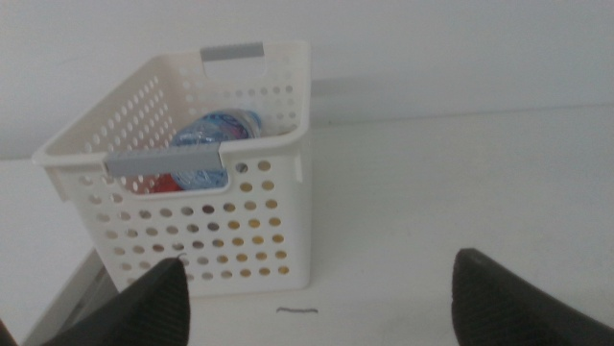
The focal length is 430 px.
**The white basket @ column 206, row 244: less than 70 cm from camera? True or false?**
True

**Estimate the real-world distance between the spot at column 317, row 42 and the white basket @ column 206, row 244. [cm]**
About 35.1 cm

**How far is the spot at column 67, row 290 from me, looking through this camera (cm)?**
About 38.1 cm

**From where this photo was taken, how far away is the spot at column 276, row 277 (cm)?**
About 35.0 cm

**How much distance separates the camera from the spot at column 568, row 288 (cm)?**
About 32.6 cm

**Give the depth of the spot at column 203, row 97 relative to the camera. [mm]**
About 526 mm

